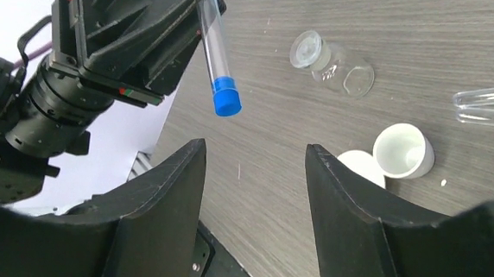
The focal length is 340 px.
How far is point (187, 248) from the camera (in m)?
0.117
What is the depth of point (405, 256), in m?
0.050
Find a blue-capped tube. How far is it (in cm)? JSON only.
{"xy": [227, 103], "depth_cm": 15.7}
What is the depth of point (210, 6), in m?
0.184
